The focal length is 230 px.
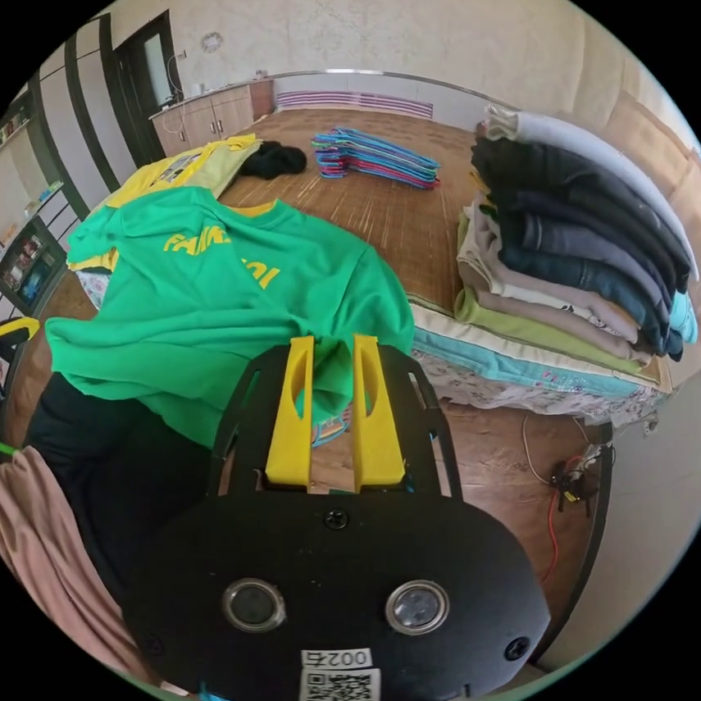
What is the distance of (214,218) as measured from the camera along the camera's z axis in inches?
13.96

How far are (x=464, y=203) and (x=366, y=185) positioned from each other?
28.2 cm

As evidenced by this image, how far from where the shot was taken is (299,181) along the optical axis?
0.513 metres

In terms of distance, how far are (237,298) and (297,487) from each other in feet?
0.988

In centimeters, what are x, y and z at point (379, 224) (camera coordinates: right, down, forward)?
(6.2, -25.9, 43.1)

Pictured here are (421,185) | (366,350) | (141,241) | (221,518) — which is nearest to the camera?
(221,518)

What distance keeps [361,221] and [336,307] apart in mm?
239

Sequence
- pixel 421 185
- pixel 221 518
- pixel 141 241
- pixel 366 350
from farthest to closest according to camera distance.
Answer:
1. pixel 421 185
2. pixel 141 241
3. pixel 366 350
4. pixel 221 518

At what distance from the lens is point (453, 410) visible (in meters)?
0.819

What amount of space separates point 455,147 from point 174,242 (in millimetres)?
1327

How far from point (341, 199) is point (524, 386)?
0.579 metres

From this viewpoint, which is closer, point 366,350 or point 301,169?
point 366,350

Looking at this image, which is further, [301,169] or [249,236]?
[301,169]

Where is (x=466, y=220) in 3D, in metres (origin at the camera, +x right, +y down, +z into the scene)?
(0.254, -0.273, 0.411)

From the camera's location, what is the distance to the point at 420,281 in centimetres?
36.7

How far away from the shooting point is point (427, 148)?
75.6 cm

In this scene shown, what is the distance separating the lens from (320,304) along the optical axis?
31.1cm

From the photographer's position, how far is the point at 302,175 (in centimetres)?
53.0

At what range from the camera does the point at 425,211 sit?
0.474 metres

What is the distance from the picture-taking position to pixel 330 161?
18.88 inches

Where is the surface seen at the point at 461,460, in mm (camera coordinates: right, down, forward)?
(408, 403, 740)

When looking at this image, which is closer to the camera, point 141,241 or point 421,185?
point 141,241

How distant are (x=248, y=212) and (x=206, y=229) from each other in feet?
0.299
